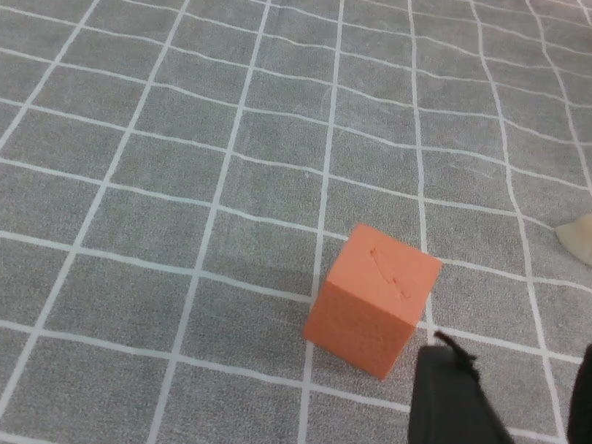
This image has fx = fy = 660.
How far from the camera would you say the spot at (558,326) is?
I'd say 29.2 centimetres.
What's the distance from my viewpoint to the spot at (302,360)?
The camera is 24.2 centimetres from the spot at (302,360).
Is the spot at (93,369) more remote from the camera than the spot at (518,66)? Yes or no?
no
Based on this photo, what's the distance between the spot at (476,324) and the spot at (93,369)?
roughly 15.6 centimetres
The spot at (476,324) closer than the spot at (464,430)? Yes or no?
no
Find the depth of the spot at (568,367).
27.6 centimetres or so.
